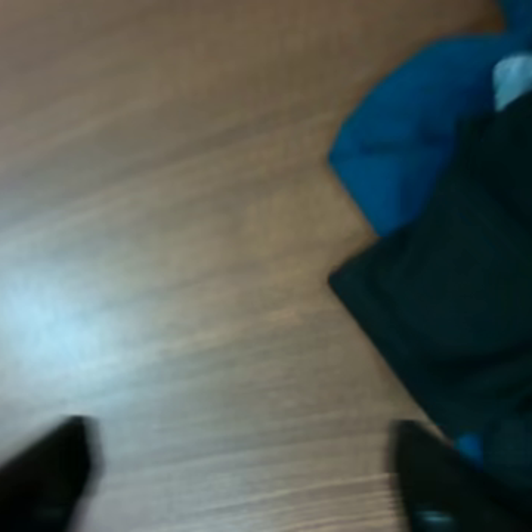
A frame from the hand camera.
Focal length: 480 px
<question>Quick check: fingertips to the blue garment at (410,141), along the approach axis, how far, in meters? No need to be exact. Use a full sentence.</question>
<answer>For the fingertips to be even with the blue garment at (410,141), the arm must advance 0.27 meters.</answer>
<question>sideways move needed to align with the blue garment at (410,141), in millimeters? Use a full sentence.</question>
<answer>The side-to-side move that centers the gripper on the blue garment at (410,141) is 115 millimeters right.</answer>
